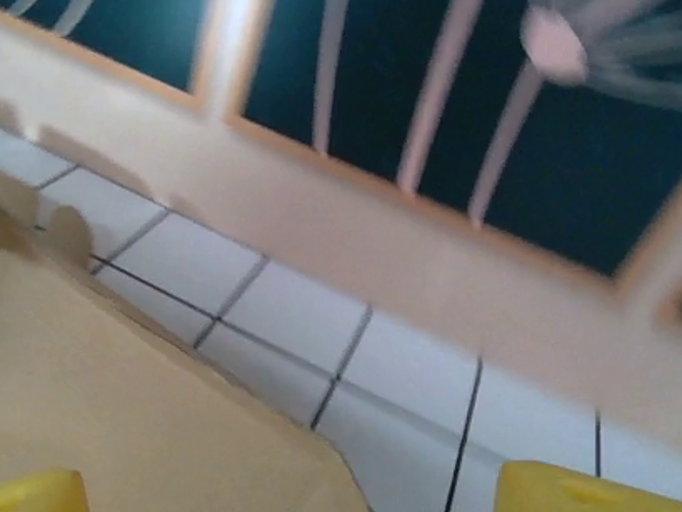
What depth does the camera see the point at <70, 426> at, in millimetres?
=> 260
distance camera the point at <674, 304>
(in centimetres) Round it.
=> 49
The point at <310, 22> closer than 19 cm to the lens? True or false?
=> False.
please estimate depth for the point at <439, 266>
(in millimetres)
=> 527
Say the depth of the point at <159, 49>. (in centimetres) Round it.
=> 51
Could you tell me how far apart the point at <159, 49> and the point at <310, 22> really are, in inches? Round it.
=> 5
